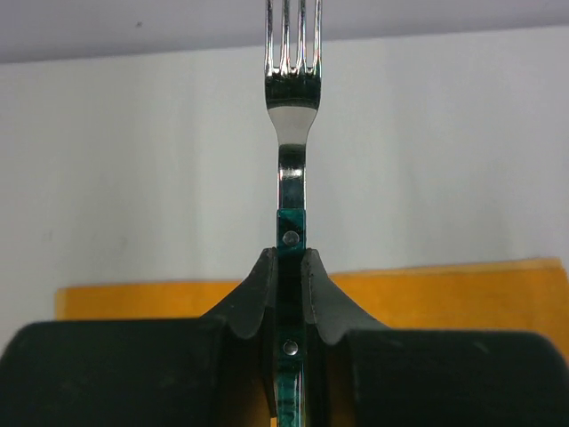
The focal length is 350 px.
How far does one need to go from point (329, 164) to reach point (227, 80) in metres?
0.174

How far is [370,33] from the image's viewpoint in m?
0.470

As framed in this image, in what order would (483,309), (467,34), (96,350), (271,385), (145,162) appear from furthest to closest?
(467,34) > (145,162) > (483,309) > (271,385) > (96,350)

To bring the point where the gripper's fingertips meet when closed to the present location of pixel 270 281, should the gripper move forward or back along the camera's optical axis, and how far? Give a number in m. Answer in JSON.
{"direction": "back", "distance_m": 0.043}

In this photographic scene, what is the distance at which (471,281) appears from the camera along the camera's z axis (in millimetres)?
381

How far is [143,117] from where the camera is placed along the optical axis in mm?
438

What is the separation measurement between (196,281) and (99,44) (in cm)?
35.0

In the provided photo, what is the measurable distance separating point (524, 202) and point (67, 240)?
53.8 centimetres

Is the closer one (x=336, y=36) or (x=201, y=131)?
(x=201, y=131)

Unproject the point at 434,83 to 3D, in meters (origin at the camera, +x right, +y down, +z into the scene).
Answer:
(0.187, -0.168, 0.443)

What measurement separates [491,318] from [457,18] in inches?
15.15

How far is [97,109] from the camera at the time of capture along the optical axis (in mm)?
442

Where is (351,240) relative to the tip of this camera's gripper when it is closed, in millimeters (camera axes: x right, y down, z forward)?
(70, 11, 246)

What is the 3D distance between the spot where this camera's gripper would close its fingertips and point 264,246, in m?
0.248

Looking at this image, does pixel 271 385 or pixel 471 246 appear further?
pixel 471 246

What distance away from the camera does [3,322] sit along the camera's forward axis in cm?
38.1

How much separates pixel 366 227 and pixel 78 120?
0.385 metres

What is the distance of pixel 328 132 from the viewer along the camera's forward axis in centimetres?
42.9

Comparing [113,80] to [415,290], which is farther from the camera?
[113,80]

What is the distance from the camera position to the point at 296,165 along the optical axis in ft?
0.462

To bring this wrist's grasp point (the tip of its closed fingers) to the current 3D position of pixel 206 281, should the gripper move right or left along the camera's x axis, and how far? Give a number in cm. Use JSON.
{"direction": "left", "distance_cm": 9.3}

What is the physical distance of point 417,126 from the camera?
429 mm

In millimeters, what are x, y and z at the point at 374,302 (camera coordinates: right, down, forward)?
(93, 97, 377)

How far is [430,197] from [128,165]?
0.366 m

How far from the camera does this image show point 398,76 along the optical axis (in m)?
0.446

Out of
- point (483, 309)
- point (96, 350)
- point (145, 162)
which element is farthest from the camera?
point (145, 162)

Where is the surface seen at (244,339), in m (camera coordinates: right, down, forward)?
(-0.007, 0.020, 0.054)
